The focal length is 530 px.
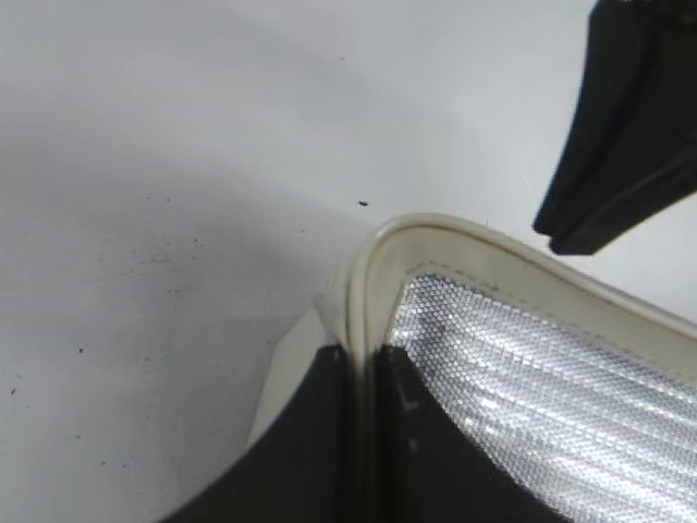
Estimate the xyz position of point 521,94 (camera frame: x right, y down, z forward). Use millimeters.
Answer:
(101, -87, 315)

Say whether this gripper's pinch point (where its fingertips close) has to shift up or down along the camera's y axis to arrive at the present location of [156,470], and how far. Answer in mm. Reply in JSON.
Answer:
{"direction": "down", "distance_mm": 63}

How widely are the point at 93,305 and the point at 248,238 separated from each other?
7.4 cm

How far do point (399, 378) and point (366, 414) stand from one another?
1.1 centimetres

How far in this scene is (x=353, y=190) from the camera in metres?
0.278

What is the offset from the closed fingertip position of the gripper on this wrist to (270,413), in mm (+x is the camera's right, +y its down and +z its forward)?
(-36, 42, 114)

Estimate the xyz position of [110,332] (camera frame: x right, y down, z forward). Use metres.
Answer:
(-0.105, 0.039, 0.237)

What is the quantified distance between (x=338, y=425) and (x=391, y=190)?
8.06 inches

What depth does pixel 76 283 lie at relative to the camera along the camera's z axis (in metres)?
0.240

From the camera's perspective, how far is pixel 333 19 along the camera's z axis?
305 mm

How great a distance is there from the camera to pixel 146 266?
0.813ft

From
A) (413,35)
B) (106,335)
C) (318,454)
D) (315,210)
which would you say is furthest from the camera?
(413,35)

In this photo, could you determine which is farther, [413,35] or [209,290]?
[413,35]

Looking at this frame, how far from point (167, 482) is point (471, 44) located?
0.915 ft

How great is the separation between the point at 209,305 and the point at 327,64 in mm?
146

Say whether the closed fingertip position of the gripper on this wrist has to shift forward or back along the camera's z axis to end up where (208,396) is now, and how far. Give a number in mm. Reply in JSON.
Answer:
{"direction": "forward", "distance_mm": 117}

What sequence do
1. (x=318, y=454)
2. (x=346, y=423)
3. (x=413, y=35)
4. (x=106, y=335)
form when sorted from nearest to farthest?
(x=318, y=454) < (x=346, y=423) < (x=106, y=335) < (x=413, y=35)

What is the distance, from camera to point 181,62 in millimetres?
280

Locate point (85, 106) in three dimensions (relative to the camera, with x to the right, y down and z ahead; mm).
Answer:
(-128, -67, 263)

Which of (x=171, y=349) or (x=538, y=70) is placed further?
(x=538, y=70)

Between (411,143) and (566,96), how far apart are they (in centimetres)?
10.5

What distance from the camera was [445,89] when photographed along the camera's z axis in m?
0.306

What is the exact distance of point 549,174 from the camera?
303mm

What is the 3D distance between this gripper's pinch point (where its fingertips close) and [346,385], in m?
0.018

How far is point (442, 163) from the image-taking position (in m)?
0.292

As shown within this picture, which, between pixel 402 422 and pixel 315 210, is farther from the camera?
pixel 315 210

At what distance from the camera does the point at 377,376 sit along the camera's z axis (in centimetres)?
10.6
